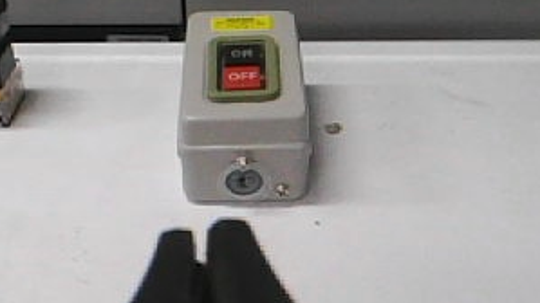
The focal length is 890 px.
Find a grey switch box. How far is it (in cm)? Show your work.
Position in the image: (244, 116)
Edges: (181, 107), (307, 107)
Apparent span = 307 - 181 = 126 px
Actual span: about 5.5 cm
Depth = focal length * actual span / apparent span = 890 * 5.5 / 126 = 38.8 cm
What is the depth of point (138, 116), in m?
0.47
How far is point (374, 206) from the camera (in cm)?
40.3
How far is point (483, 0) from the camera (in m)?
0.52
